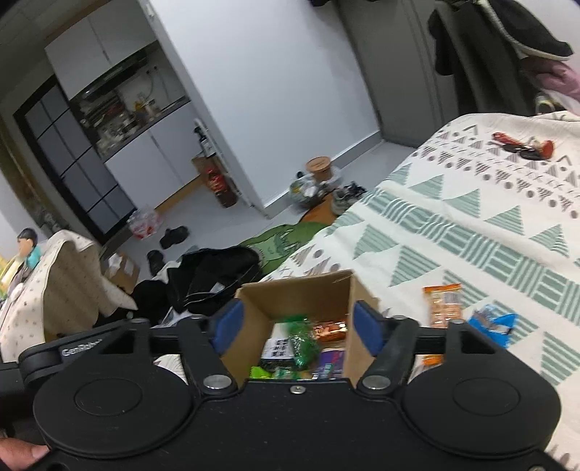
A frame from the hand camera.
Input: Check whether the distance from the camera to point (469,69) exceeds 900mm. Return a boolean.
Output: False
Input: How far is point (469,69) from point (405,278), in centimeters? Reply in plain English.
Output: The distance of point (469,69) from point (405,278) is about 63.5cm.
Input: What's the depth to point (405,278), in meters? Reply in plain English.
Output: Relative to the camera, point (405,278) sits at a depth of 0.340m.
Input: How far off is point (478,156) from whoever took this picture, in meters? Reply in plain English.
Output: Point (478,156) is at a depth of 0.432m.
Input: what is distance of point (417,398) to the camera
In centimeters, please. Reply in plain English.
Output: From the viewpoint of this photo, point (417,398) is 4.8cm away.
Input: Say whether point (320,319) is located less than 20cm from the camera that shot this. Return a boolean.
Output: False
